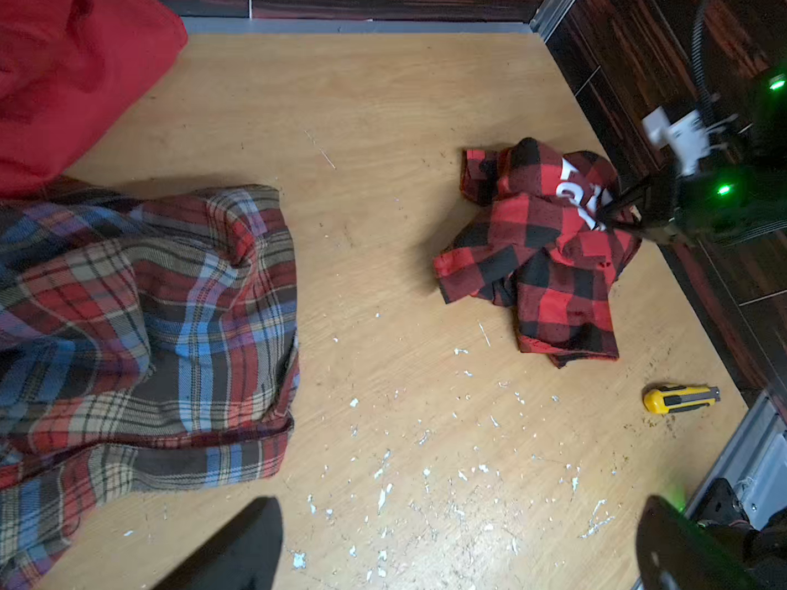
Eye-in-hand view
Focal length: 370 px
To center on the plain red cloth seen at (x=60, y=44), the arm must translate left.
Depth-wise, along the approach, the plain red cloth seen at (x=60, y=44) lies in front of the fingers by 241 millimetres.
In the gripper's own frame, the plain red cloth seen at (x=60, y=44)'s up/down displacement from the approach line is 122 millimetres up.
